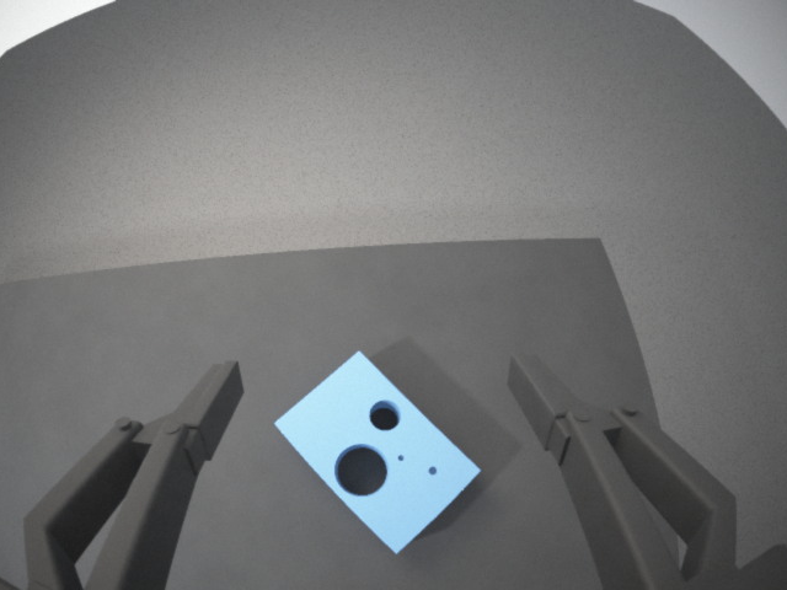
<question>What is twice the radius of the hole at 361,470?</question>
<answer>~4 cm</answer>
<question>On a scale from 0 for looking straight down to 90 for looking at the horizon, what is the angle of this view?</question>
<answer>~28 deg</answer>
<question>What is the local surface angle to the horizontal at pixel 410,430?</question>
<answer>~0 deg</answer>
